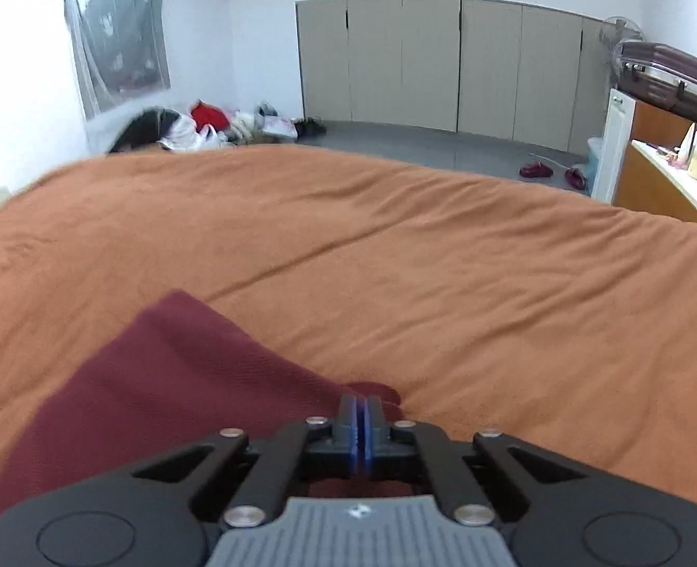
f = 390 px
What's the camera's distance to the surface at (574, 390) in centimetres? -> Around 26.8 cm
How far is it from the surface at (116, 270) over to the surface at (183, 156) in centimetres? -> Around 38.0 cm
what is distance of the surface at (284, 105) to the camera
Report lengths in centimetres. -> Around 319.5 cm
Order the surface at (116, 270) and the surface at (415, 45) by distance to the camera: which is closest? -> The surface at (116, 270)
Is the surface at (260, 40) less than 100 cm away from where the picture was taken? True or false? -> False
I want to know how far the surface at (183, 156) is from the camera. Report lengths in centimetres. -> Around 75.2 cm
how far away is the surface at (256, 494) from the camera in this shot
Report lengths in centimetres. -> Around 6.3 cm
